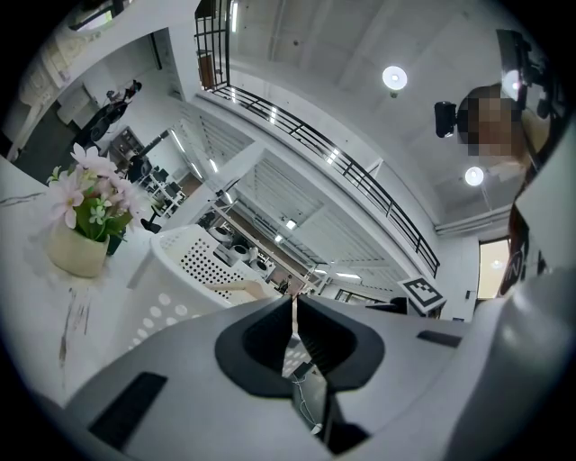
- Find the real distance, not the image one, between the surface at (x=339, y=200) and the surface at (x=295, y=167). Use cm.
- approx. 89.8 centimetres
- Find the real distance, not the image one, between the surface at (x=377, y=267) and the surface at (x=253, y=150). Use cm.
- approx. 358.6 centimetres
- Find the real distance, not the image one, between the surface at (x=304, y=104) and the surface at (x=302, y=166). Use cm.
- approx. 265.9 centimetres
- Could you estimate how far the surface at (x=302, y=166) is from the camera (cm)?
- approx. 212.3 centimetres
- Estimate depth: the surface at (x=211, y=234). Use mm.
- approx. 1678 millimetres
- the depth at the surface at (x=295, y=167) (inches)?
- approx. 82.1 inches
